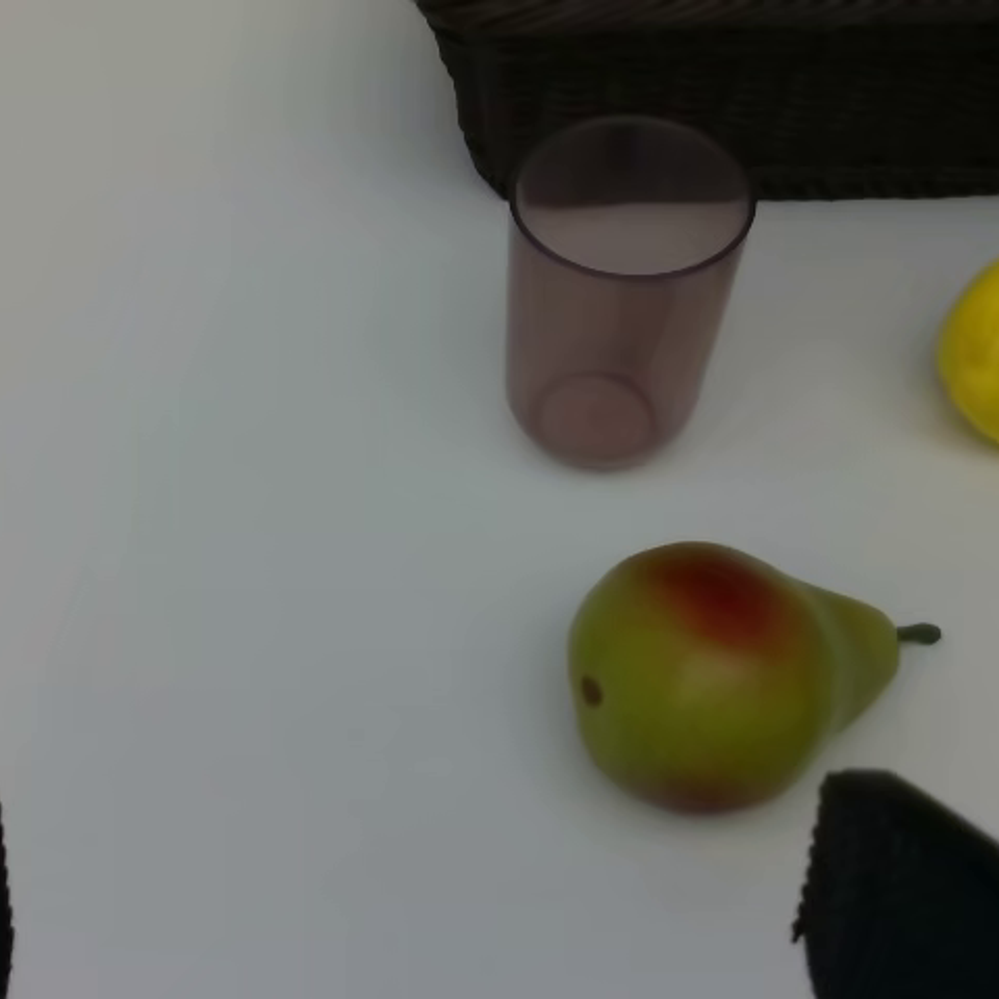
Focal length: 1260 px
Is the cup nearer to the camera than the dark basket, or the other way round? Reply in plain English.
That's the cup.
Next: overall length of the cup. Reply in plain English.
Around 10.9 cm, longest side.
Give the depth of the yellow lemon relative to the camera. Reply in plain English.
I'd estimate 39.9 cm.
